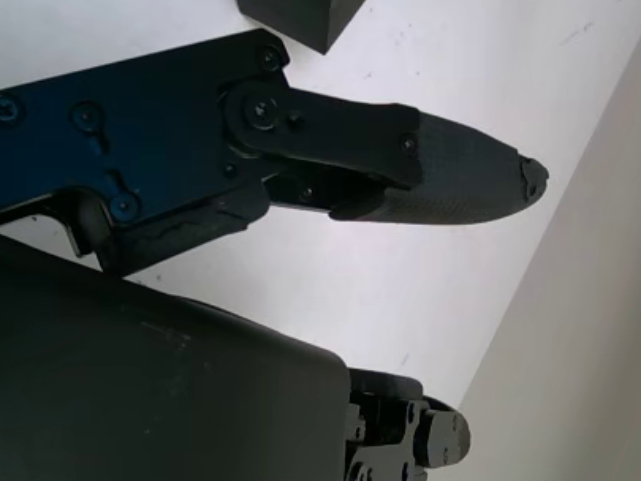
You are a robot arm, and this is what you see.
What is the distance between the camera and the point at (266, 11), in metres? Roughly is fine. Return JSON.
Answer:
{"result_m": 0.23}
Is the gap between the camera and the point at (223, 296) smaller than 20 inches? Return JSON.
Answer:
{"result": true}
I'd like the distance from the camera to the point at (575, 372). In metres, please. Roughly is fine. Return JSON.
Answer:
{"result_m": 0.86}
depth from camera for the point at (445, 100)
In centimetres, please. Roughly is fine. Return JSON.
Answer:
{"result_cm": 41}
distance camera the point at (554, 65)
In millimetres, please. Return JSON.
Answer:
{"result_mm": 570}
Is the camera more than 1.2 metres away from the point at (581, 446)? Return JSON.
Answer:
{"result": false}
